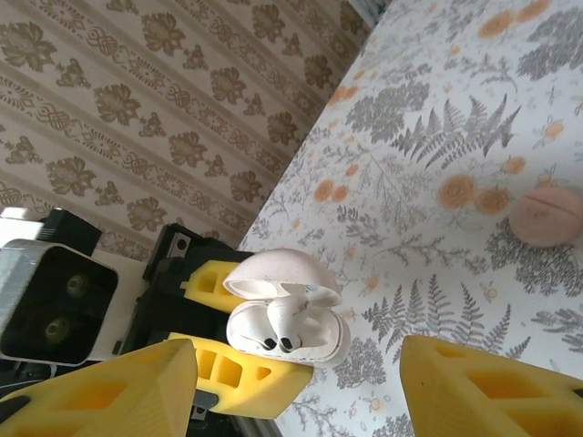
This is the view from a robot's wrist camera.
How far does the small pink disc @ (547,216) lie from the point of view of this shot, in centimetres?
27.0 centimetres
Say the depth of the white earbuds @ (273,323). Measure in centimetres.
13.1 centimetres
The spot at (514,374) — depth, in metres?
0.070 metres
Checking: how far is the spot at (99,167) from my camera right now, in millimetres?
598 millimetres
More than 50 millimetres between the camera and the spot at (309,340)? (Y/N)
Y
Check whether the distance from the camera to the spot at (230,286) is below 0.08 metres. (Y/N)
N
